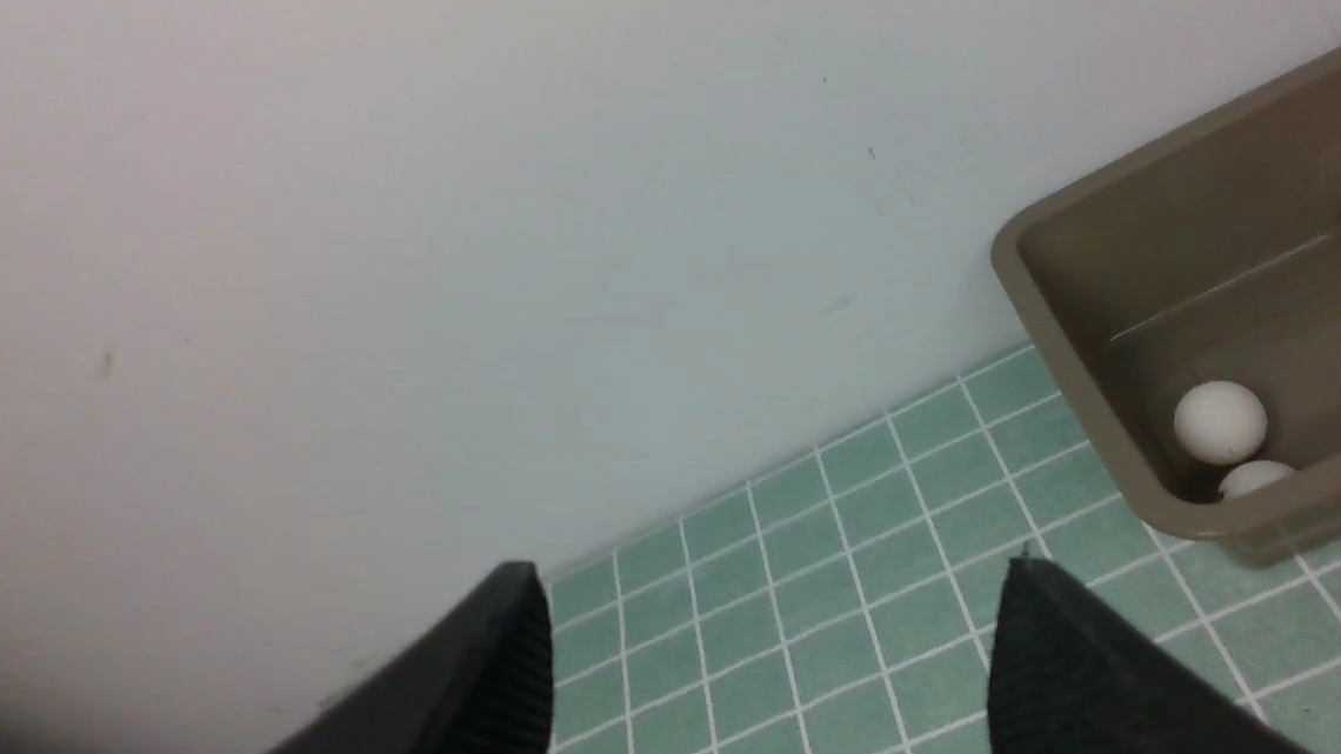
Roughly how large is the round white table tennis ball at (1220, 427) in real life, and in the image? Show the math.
Actual span ≈ 3.9 cm
Opposite edges: (1220, 381), (1220, 465)
Span in the image = 465 - 381 = 84 px
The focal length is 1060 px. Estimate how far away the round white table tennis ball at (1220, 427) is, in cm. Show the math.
Distance from the camera = focal length × actual span / span in the image = 1060 × 3.9 / 84 = 49.2 cm
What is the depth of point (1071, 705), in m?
0.094
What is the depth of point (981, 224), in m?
0.559
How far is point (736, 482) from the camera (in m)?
0.655
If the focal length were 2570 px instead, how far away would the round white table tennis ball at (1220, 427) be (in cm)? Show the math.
Distance from the camera = focal length × actual span / span in the image = 2570 × 3.9 / 84 = 119.3 cm
